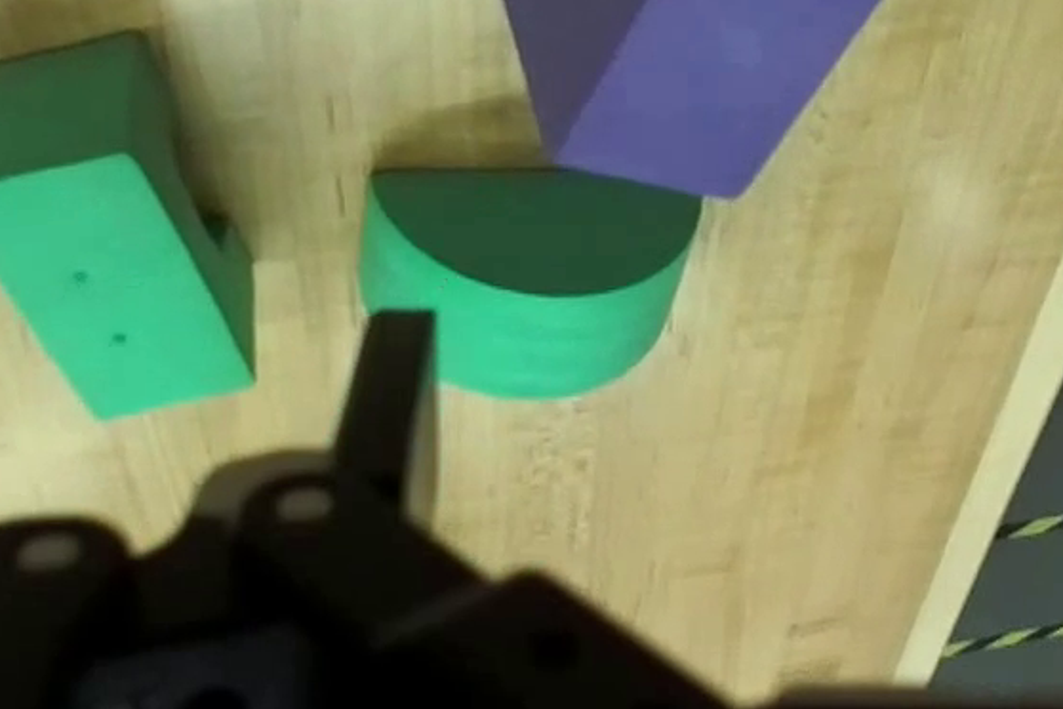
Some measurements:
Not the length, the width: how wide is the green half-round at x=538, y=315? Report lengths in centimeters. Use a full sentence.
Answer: The width of the green half-round at x=538, y=315 is 7.4 centimeters.
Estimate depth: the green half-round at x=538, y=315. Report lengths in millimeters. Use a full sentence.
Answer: In camera coordinates, the green half-round at x=538, y=315 has a depth of 305 millimeters.
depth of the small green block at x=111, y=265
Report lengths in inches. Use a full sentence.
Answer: The small green block at x=111, y=265 appears at a camera distance of 10.9 inches.
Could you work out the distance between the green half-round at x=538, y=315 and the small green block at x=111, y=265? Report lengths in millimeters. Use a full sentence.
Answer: The segment joining the green half-round at x=538, y=315 and the small green block at x=111, y=265 has a length of 89 millimeters.
